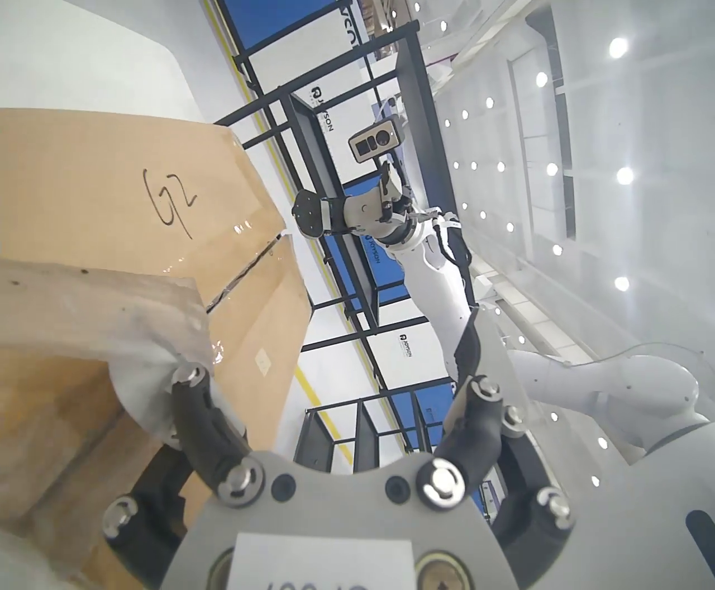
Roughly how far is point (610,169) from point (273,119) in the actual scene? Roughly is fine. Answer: Around 420 cm.
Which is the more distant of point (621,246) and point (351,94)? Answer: That would be point (621,246).
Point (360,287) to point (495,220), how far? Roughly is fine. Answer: About 538 cm.
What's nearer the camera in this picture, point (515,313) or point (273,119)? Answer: That's point (273,119).
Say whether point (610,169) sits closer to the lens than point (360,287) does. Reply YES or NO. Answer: NO
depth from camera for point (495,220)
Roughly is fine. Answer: 513 cm from the camera.
